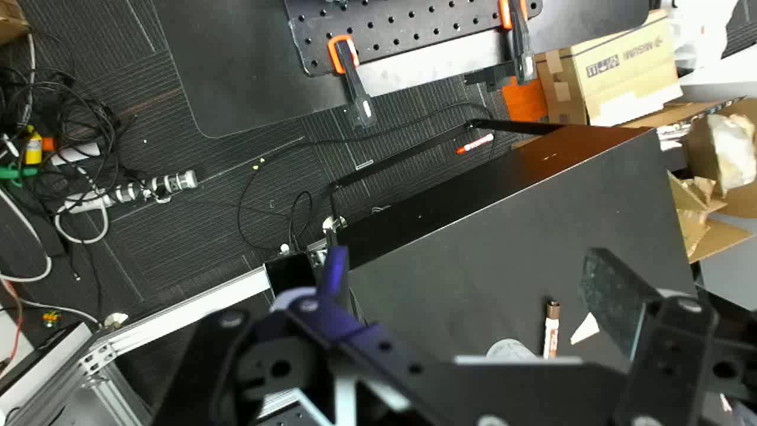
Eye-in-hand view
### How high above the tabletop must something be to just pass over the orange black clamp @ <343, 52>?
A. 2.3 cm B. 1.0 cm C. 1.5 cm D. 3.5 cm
D

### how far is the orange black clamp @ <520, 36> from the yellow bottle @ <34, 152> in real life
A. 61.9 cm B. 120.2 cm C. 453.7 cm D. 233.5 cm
B

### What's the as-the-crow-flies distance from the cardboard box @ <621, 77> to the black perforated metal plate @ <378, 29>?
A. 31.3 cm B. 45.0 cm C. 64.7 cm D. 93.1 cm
D

